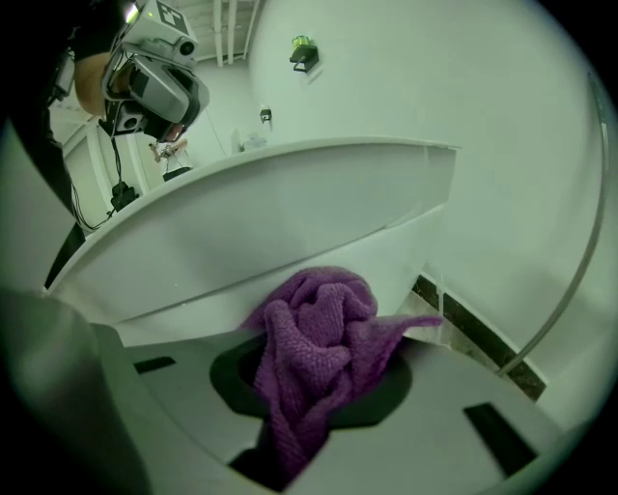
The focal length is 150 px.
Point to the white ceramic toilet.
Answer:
(270,228)

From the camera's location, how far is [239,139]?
0.88 meters

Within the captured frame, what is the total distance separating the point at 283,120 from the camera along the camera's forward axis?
1.04 metres

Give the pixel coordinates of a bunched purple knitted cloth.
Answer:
[320, 333]

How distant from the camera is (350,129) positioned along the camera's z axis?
0.54 metres

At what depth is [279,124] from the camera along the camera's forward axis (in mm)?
1126

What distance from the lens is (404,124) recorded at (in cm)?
34.2
